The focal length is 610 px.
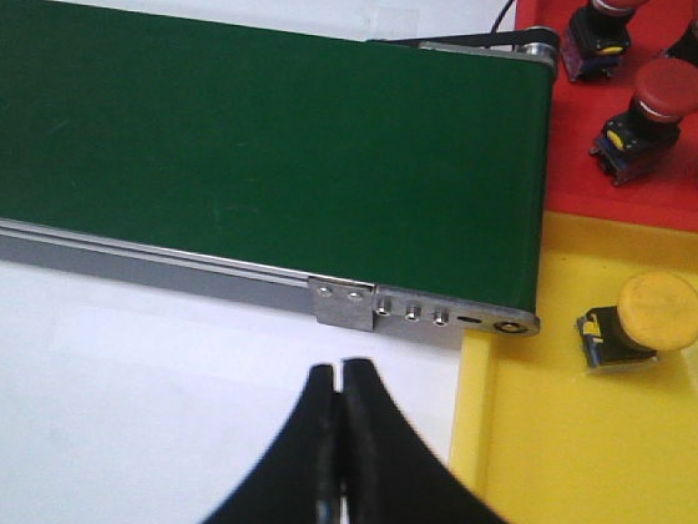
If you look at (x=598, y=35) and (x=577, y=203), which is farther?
(x=598, y=35)

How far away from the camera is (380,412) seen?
9.2 centimetres

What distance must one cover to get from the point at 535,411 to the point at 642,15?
0.30 m

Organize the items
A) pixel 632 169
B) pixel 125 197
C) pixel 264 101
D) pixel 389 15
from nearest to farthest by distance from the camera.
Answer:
pixel 125 197, pixel 264 101, pixel 632 169, pixel 389 15

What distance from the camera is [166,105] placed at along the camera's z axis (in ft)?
1.13

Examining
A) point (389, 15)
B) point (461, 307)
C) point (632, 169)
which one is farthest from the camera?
point (389, 15)

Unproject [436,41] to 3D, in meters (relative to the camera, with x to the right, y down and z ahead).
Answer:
(0.052, -0.130, 0.362)

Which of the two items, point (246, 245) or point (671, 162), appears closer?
point (246, 245)

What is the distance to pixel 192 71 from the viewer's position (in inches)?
13.84

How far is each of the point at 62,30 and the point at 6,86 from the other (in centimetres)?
4.8

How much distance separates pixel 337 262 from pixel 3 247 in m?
0.23

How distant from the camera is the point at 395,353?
0.36 meters

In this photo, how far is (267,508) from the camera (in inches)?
2.75

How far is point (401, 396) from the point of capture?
0.35 metres

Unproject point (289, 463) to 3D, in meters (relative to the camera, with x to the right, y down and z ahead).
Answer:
(-0.008, 0.026, 0.080)

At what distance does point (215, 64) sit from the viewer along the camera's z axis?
1.158 feet

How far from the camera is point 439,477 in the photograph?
76 mm

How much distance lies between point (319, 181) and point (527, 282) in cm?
11.7

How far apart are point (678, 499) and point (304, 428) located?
0.31 m

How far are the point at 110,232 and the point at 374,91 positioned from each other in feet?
0.53

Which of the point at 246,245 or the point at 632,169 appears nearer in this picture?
the point at 246,245

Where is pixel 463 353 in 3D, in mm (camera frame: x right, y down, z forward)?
(60, 49, 329)

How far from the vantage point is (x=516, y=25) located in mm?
414
